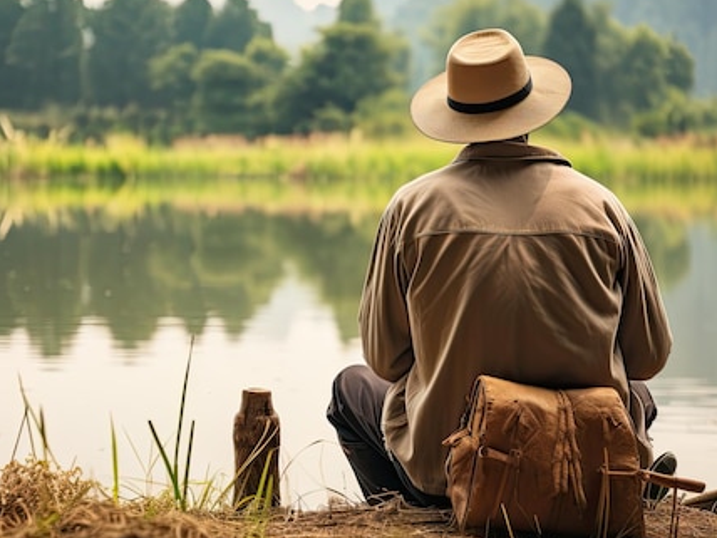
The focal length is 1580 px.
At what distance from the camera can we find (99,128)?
34109mm

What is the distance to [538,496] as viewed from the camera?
3394mm

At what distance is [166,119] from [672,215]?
14525 millimetres

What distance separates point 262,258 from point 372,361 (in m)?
12.8

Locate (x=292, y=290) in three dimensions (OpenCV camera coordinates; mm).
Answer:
(-576, 190, 13738)

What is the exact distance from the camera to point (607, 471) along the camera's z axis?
338cm

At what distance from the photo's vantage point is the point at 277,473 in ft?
13.6

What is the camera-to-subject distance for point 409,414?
3688 mm

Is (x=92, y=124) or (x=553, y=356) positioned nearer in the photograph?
(x=553, y=356)

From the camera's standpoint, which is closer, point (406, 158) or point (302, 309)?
point (302, 309)

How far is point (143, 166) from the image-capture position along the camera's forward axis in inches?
1333

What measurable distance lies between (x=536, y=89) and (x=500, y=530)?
1048 mm

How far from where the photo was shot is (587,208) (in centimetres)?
347

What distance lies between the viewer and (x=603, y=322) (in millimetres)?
3498

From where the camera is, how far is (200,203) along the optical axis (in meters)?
27.7

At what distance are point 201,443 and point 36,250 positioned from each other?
1108cm

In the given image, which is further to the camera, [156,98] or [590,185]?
[156,98]

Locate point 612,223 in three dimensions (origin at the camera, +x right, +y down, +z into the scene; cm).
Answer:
(56, -10, 351)

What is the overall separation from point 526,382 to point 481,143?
0.55m

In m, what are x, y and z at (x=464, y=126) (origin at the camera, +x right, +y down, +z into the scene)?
(0.24, -0.33, 3.66)

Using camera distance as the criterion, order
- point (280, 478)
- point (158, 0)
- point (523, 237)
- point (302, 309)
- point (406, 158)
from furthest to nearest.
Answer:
1. point (158, 0)
2. point (406, 158)
3. point (302, 309)
4. point (280, 478)
5. point (523, 237)

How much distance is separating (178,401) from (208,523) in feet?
18.0

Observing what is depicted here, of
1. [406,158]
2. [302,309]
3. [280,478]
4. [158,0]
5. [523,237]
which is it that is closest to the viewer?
[523,237]
